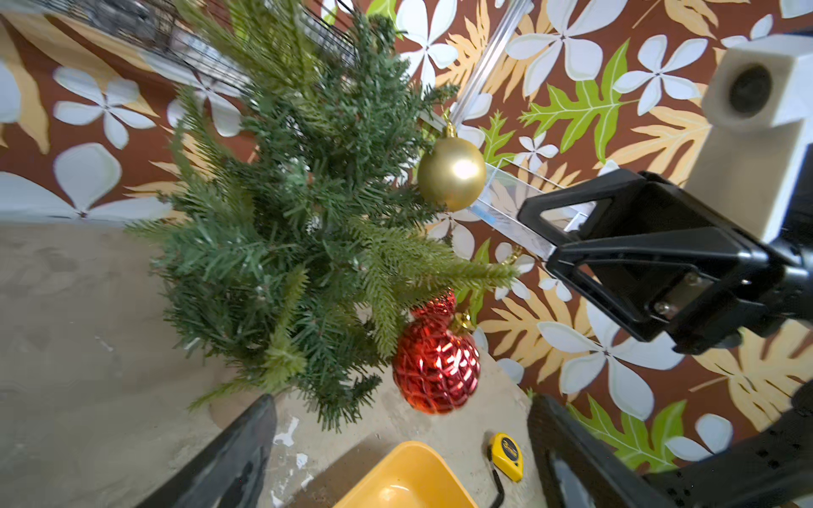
Question: on the wrist cam picture how far up or down is the gold ornament seen at (453, 166) from where the fingers aim
A: up 44 millimetres
B: down 44 millimetres
Answer: A

Question: Looking at the gripper, is the glittery faceted red ball bauble seen at (436, 362) off to its left or its right?
A: left
B: right
Answer: B

Question: image from the wrist: is it up or down to get on the shallow yellow plastic tray seen at (410, 480)
A: up
B: down
Answer: B

Question: Relative to where the hand is now, is the gold ornament seen at (453, 166) left or right?
A: left
B: right
Answer: B

Question: How far to the left or right of where the gripper is pointing is the shallow yellow plastic tray seen at (410, 480)? (Unit: mm) A rough figure will do.
Answer: Right 8 millimetres.

Question: How far is the gold ornament seen at (453, 166) from where the picture was taken?
A: 417 millimetres
B: 220 millimetres
Answer: B

